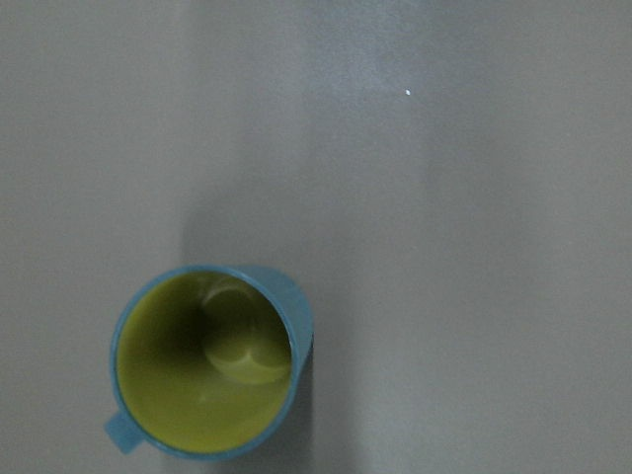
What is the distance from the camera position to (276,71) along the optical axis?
29.9cm

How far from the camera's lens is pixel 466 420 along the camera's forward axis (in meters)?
0.278

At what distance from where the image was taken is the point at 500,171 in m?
0.282

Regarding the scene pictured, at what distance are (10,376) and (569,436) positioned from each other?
361mm

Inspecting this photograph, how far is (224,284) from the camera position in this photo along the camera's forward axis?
0.957ft

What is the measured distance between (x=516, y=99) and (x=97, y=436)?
346 mm

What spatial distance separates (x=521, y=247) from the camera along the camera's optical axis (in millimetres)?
279

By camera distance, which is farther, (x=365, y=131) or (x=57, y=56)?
(x=57, y=56)

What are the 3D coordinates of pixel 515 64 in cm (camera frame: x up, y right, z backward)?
(10.7, 12.4, -28.4)

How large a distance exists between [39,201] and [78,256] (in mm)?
47

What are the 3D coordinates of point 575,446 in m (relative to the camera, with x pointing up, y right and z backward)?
(-0.126, 0.154, -0.271)

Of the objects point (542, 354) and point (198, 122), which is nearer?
point (542, 354)

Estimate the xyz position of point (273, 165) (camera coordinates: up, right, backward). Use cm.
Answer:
(4.6, -2.9, -29.7)

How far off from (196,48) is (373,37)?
118 mm

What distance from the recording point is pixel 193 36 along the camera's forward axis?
30.6cm

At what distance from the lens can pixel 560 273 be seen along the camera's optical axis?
27.6cm

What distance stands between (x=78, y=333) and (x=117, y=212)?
85 mm

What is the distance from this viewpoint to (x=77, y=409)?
30.3cm

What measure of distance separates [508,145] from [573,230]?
0.212 feet

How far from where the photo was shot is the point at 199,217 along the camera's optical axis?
0.300 m
